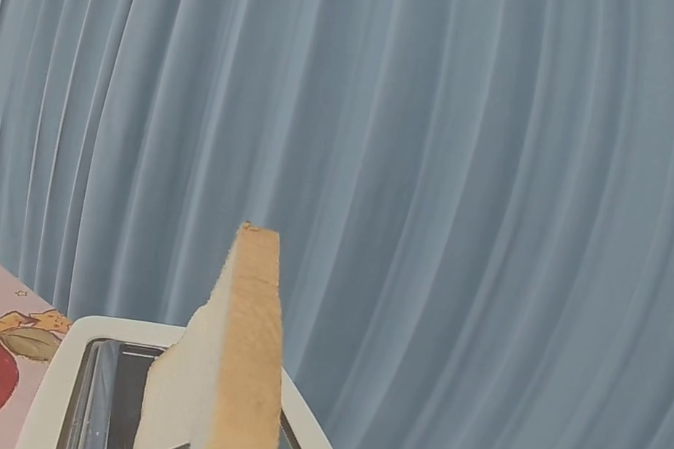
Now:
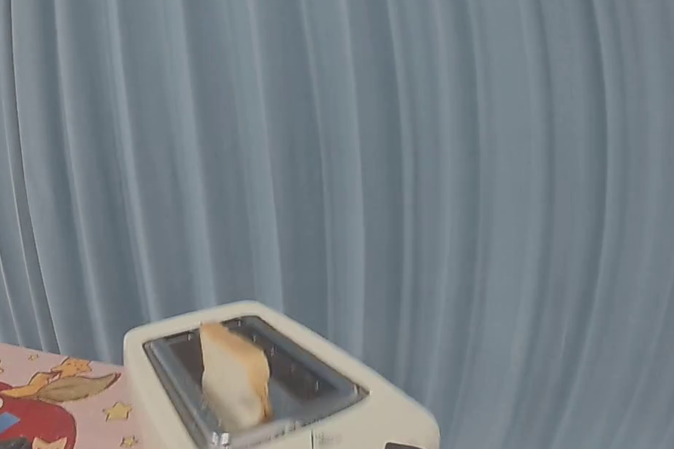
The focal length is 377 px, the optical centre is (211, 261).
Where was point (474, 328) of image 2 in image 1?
out of view
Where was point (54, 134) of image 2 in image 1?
[145, 83]
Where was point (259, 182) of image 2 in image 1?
[334, 206]
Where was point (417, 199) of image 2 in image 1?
[495, 291]
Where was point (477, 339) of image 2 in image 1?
out of view
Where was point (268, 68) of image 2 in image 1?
[389, 89]
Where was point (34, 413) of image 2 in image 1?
out of view
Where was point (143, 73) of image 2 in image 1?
[255, 50]
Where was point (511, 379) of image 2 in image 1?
out of view
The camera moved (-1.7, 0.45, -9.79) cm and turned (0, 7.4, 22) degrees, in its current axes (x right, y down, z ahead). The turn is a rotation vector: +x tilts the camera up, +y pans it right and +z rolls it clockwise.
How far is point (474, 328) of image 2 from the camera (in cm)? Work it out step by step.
Match in image 1: out of view, so can't triangulate
Depth by eye ~ 82.4 cm
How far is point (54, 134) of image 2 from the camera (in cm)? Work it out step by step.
Match in image 1: (145, 83)
Lens distortion: too large to triangulate
Depth by eye ~ 113.8 cm
